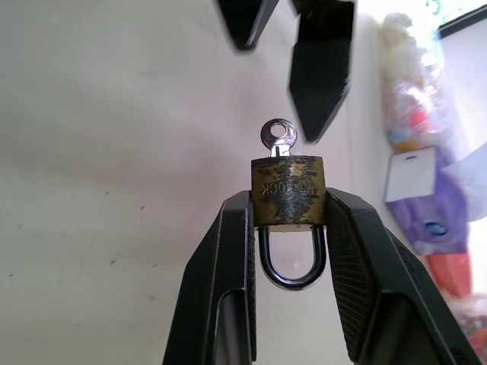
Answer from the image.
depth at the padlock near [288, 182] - 9.1 cm
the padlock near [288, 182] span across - 2.2 cm
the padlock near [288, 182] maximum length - 5.8 cm
